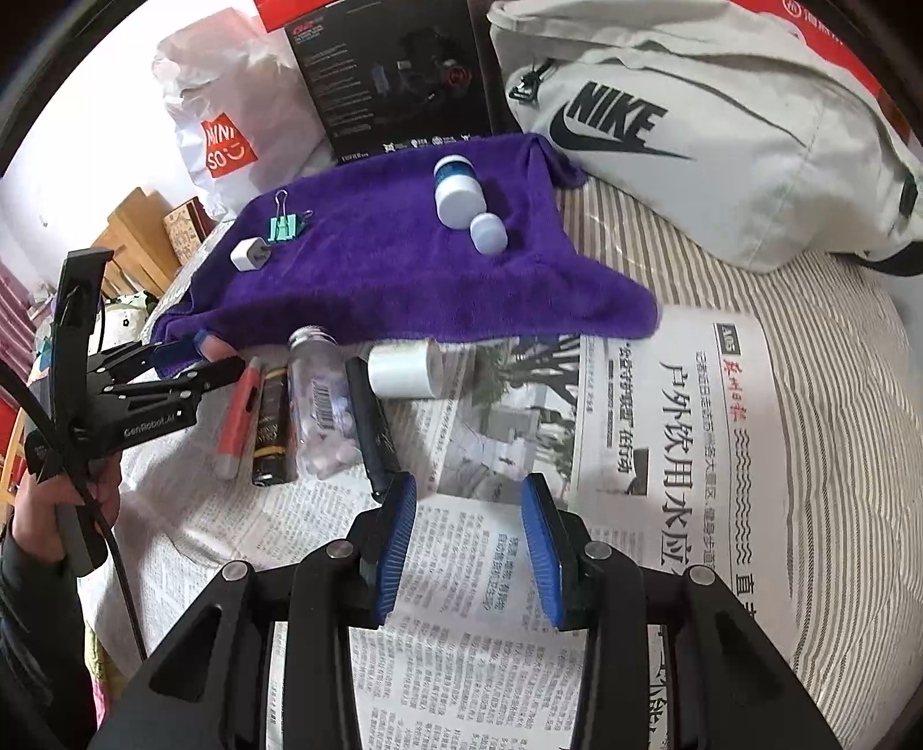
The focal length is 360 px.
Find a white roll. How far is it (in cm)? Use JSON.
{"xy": [401, 370], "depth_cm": 16.7}
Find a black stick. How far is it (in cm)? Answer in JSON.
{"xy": [372, 427], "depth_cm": 16.2}
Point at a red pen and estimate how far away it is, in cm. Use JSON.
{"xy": [237, 422], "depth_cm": 19.2}
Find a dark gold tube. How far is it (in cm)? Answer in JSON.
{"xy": [271, 427], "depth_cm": 18.3}
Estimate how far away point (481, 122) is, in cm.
30.8
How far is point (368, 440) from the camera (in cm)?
15.7
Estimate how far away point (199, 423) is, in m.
0.212
